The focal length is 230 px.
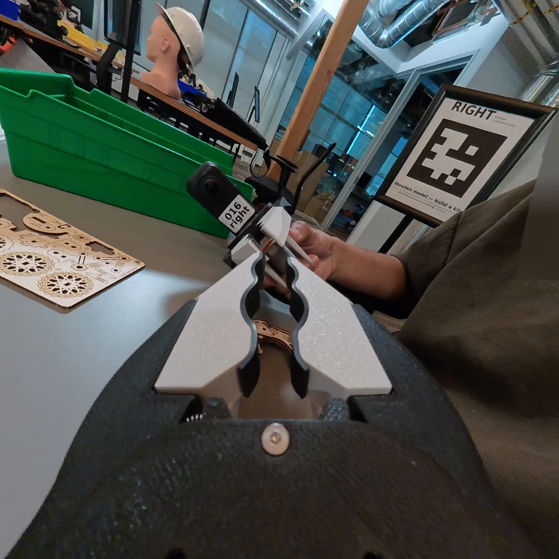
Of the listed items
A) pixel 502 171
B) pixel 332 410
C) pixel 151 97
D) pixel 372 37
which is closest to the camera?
pixel 332 410

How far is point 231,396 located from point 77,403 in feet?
0.433

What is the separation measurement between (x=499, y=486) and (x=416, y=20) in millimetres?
4071

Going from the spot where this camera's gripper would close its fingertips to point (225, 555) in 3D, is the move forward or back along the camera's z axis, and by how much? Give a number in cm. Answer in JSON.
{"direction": "back", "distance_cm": 11.6}

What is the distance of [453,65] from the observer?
256.8cm

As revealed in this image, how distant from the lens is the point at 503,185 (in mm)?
2207

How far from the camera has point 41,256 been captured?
205 mm

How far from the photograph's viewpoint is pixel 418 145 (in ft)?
2.104

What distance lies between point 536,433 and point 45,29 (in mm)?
3956

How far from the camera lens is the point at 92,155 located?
28.1 centimetres

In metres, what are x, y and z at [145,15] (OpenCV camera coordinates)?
(-2.625, -5.173, 4.602)

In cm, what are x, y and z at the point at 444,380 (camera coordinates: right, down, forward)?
(16.6, 10.2, 23.6)

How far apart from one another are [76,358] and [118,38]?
120.1cm

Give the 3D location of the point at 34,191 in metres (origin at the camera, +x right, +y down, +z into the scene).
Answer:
(-0.285, -0.103, 0.273)

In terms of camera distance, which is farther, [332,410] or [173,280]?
[173,280]

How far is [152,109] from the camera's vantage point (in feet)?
4.584

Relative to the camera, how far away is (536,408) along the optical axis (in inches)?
6.71

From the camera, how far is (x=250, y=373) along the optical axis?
0.240ft

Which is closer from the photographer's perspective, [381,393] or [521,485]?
[381,393]

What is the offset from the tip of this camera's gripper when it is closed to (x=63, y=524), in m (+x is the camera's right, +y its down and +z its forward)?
(-0.039, 0.058, -0.111)

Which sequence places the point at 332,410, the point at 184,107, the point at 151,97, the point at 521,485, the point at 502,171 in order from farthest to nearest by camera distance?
the point at 151,97 > the point at 184,107 > the point at 502,171 > the point at 521,485 > the point at 332,410

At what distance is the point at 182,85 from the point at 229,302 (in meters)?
1.870

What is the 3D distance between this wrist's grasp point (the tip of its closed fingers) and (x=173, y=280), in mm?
162

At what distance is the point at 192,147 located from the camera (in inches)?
18.56

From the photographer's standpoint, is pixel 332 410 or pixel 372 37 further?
pixel 372 37

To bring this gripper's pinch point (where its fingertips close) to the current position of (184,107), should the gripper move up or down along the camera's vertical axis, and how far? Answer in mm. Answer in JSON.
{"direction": "up", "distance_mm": 910}

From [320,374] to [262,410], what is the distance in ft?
0.480
